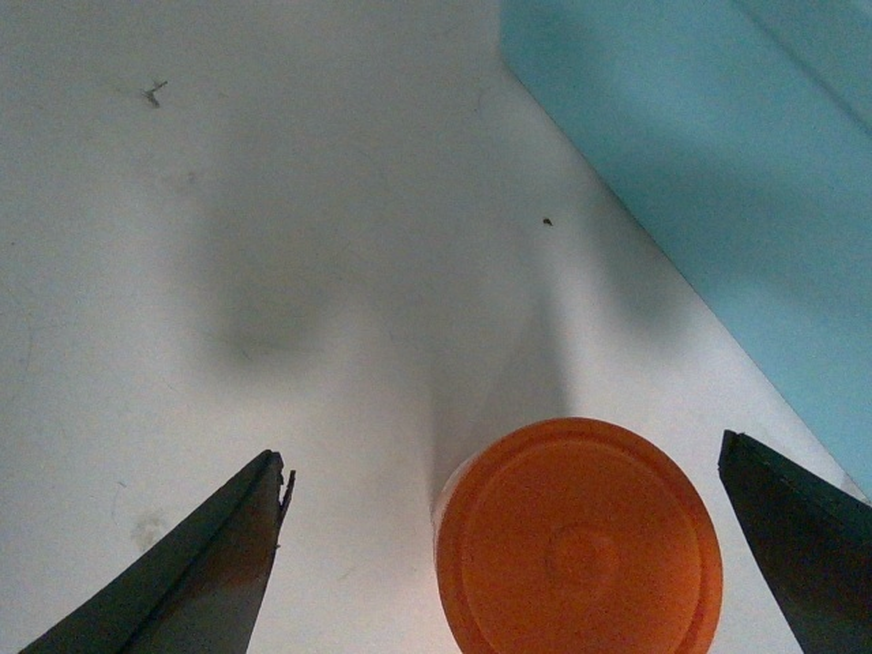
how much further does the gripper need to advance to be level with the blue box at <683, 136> around 69 mm
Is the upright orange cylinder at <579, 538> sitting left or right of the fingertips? right
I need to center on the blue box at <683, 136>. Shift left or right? right
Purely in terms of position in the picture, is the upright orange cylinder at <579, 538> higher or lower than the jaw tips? lower
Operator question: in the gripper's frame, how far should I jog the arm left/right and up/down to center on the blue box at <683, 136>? right by 55 mm, then up by 44 mm
